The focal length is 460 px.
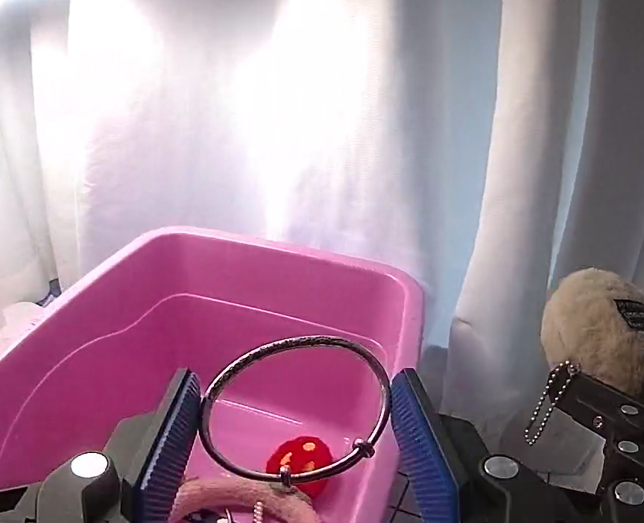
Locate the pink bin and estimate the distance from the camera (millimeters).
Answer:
(27, 360), 255 millimeters

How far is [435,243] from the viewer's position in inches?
12.90

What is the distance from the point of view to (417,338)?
0.947 feet

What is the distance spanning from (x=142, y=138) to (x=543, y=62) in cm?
31.6

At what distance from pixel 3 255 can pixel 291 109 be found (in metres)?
0.435

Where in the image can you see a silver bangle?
(296, 404)

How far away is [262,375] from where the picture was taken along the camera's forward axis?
0.434m

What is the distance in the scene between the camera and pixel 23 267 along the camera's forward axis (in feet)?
1.758

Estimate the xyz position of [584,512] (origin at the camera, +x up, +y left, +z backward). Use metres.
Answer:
(-0.046, -0.049, -0.065)

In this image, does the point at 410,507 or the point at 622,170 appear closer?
the point at 622,170

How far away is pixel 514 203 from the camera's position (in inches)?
10.58

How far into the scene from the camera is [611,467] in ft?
0.350

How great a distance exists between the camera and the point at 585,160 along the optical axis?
0.260m

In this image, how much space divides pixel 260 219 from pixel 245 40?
0.165 meters

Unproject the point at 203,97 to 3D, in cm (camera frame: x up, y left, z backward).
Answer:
(14.7, 10.5, -38.3)

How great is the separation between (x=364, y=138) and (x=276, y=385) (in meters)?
0.253

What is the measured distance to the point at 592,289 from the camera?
0.164m

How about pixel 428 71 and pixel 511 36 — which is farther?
pixel 428 71

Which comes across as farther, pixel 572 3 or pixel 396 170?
pixel 396 170
